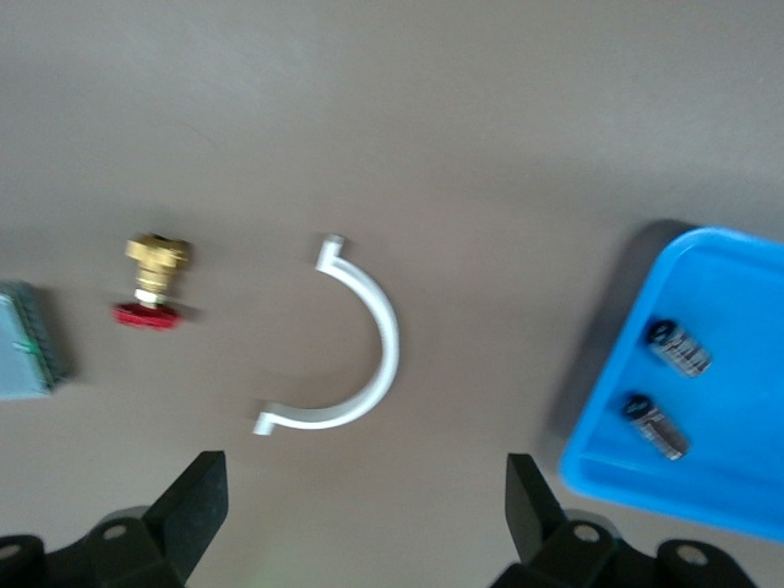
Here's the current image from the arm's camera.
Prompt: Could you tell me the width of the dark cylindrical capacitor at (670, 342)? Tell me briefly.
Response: Looks like 2.7 cm.

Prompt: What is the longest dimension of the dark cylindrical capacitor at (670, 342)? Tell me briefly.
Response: 5.4 cm, roughly.

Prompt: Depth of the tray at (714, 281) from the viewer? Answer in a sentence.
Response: I'd say 39.8 cm.

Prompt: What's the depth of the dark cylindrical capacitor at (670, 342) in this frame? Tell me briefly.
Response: Around 38.6 cm.

